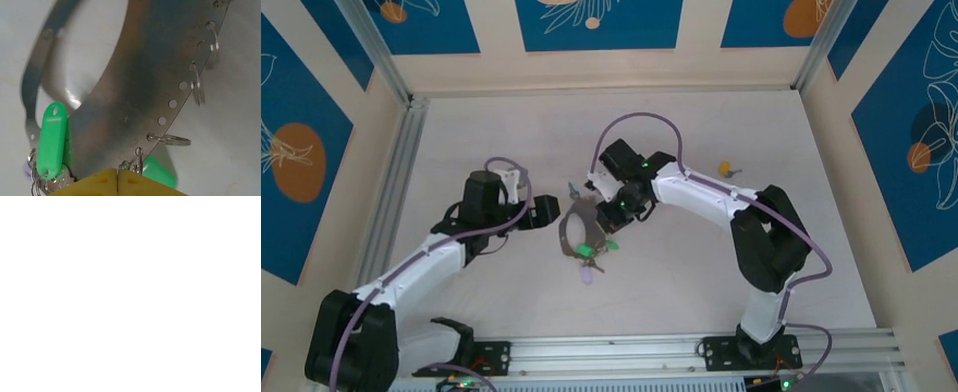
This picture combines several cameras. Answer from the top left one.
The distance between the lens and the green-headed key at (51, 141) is 13 cm.
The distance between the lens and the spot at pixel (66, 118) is 13 cm.
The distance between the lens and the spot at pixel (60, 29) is 16 cm.
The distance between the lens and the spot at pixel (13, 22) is 17 cm.
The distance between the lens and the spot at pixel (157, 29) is 11 cm.
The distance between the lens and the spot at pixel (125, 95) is 12 cm.
